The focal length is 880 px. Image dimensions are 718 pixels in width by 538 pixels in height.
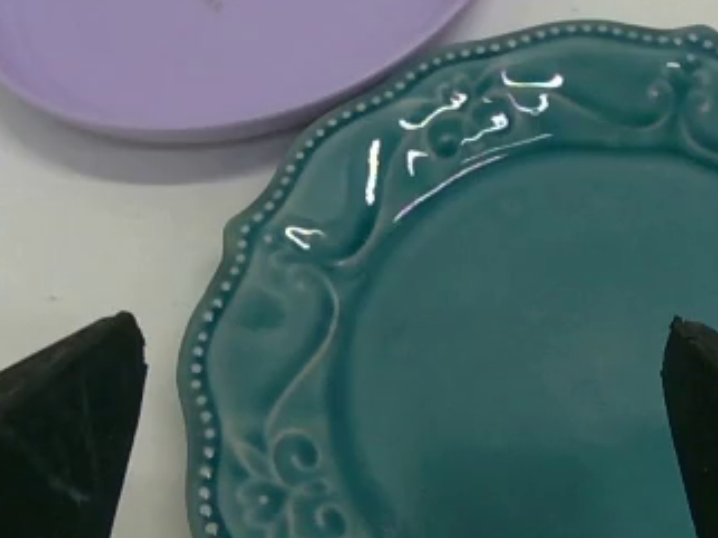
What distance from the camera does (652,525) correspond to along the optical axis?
19.6 cm

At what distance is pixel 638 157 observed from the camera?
0.242 metres

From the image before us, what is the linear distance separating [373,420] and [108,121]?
0.394 ft

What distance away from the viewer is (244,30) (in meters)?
0.299

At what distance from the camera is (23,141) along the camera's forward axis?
0.300 metres

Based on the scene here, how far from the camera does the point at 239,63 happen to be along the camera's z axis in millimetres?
292

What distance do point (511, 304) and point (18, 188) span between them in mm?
164

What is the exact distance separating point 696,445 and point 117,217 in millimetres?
198

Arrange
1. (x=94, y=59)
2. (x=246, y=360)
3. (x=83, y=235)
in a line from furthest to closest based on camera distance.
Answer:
1. (x=94, y=59)
2. (x=83, y=235)
3. (x=246, y=360)

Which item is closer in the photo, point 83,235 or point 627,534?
point 627,534

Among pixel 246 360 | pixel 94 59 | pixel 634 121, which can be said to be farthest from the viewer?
pixel 94 59

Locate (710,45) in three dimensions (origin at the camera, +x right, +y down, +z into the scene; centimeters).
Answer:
(10.0, -6.3, 23.8)

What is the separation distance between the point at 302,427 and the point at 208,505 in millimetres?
29

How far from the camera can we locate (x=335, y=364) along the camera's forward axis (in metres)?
0.228

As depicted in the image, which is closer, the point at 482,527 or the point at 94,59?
the point at 482,527

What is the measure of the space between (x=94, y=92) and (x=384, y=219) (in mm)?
115

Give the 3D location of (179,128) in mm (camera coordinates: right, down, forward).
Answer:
(-52, -41, 260)

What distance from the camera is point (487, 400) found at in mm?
219

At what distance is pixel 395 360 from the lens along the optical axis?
0.228 metres

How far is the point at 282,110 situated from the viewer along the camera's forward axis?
0.839 feet

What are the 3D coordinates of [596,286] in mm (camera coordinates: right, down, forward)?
(63, 5, 228)

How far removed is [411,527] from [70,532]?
10.1 cm

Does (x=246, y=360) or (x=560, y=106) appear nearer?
(x=246, y=360)
